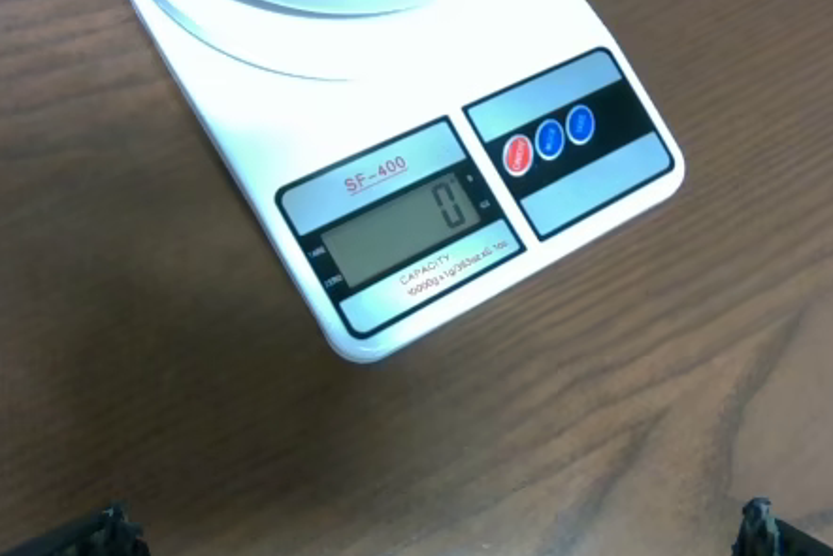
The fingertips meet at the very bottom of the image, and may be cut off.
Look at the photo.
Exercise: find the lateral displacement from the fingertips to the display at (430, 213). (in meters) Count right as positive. -0.003
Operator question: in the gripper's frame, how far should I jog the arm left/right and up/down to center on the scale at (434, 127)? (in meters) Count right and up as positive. [-0.002, +0.044]
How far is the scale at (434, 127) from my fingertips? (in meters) 0.157
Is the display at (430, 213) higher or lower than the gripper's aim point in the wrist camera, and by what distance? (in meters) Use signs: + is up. +0.018
